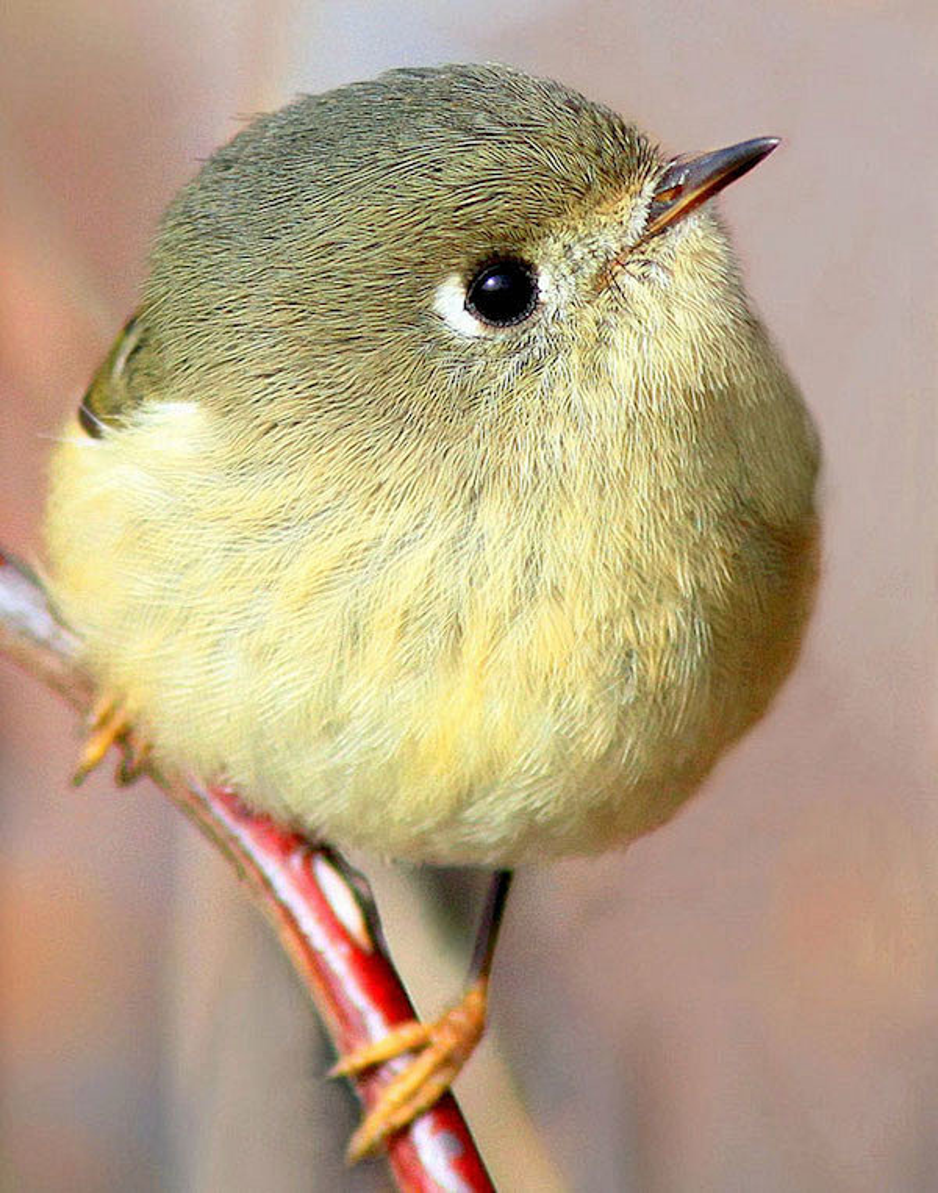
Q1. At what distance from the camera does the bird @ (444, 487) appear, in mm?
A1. 143 millimeters from the camera.

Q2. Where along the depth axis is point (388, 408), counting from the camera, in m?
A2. 0.144 meters, roughly.

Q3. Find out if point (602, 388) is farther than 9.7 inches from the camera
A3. no

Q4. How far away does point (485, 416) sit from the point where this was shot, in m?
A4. Depth: 0.142 meters.

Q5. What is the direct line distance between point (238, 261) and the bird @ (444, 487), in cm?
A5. Estimated: 2.0 centimeters.

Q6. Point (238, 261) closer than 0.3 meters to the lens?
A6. yes

